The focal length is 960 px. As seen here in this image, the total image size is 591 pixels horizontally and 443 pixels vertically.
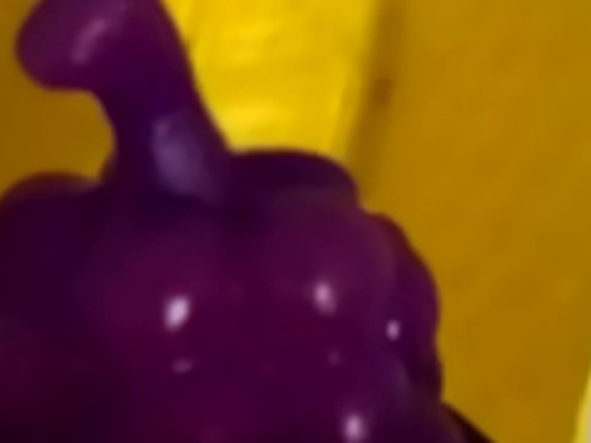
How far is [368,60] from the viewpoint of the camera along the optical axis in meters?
0.29

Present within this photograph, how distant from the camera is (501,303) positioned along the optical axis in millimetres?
232

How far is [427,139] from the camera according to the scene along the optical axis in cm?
27.9

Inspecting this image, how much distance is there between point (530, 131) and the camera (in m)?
0.23

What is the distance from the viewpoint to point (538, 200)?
0.742 feet

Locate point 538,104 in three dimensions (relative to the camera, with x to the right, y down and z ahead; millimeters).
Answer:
(60, -29, 230)

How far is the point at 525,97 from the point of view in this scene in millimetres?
236

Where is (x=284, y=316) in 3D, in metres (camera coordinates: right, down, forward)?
(-0.001, 0.010, 0.103)

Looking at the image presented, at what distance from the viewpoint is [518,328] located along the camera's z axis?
0.734 ft

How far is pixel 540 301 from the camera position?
21.8 cm

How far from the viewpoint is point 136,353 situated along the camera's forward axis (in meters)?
0.10

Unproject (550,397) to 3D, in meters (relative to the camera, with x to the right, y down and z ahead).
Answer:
(0.058, 0.039, 0.207)
